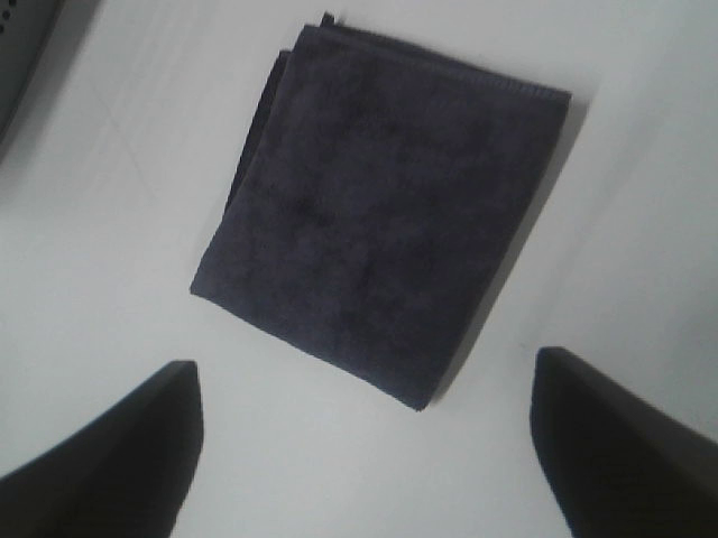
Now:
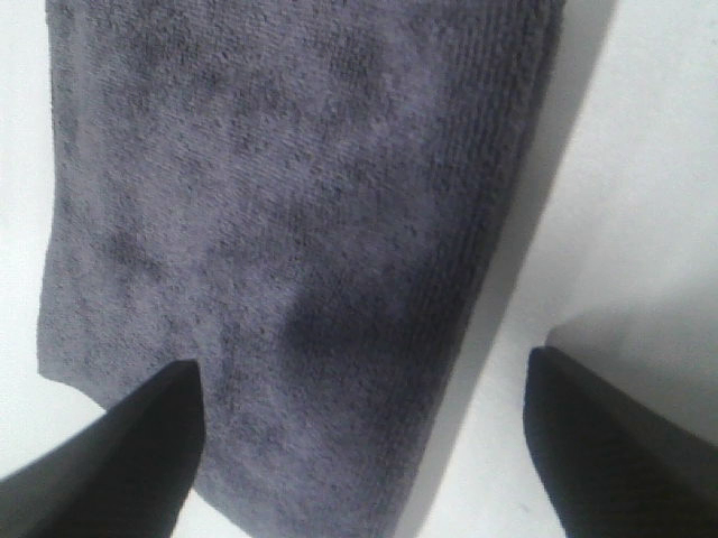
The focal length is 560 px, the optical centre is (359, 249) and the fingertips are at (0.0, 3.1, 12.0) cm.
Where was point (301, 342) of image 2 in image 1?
[421, 253]
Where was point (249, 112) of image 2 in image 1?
[411, 145]
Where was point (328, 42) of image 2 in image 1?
[464, 120]
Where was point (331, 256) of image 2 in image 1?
[447, 212]
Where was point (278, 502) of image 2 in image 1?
[391, 340]
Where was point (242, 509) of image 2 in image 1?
[362, 352]
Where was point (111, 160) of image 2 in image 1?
[311, 159]
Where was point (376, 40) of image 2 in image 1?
[490, 123]
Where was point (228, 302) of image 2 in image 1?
[375, 236]
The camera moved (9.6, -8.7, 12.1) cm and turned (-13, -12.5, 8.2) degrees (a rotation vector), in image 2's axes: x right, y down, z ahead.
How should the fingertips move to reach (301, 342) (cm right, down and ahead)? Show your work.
Match in image 1: (421, 253)
Lens distortion: small
Corrected for the turn = (421, 253) rotated by (13, 12.5, -8.2) degrees = (544, 102)
Disparity in x = 544 - 301 = 243 px
Pixels from centre = 544 - 359 = 185 px
Depth = (focal length × move right - pixels from centre × move ahead) / disparity = (560 × 9.6 - 185 × 12.1) / 243 = (5376 - 2238.5) / 243 = 3137.5 / 243 = 12.9 cm
Right of the camera = (x - centre x) × depth / focal length = (301 - 359) × 12.9 / 560 = -1.3 cm
Down from the camera = (y - centre y) × depth / focal length = (342 - 249) × 12.9 / 560 = 2.1 cm
Offset = (right, down, depth) - fingertips = (-1.3, 2.1, 12.9) - (0.0, 3.1, 12.0) = (-1.3, -1.0, 0.9) cm
Between the fingers? maybe
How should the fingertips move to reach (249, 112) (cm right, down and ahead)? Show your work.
Match in image 1: (411, 145)
Lens distortion: small
Corrected for the turn = (411, 145) rotated by (13, 12.5, -8.2) degrees = (520, -20)
Disparity in x = 520 - 249 = 271 px
Pixels from centre = 520 - 359 = 161 px
Depth = (focal length × move right - pixels from centre × move ahead) / disparity = (560 × 9.6 - 161 × 12.1) / 271 = (5376 - 1948.1) / 271 = 3427.9 / 271 = 12.6 cm
Right of the camera = (x - centre x) × depth / focal length = (249 - 359) × 12.6 / 560 = -2.5 cm
Down from the camera = (y - centre y) × depth / focal length = (112 - 249) × 12.6 / 560 = -3.1 cm
Offset = (right, down, depth) - fingertips = (-2.5, -3.1, 12.6) - (0.0, 3.1, 12.0) = (-2.5, -6.2, 0.6) cm
Between the fingers? no
